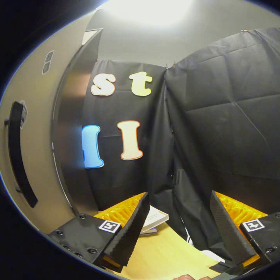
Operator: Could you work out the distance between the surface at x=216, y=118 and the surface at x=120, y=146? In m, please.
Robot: It comes to 0.633 metres.
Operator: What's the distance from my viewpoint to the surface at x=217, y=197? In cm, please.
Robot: Close to 10.2 centimetres.
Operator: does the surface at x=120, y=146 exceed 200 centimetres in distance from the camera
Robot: No.
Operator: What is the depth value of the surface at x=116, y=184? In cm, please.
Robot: 82.7 centimetres, roughly.
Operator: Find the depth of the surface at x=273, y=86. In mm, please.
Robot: 208 millimetres.
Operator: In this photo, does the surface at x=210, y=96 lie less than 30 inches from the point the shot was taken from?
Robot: Yes.
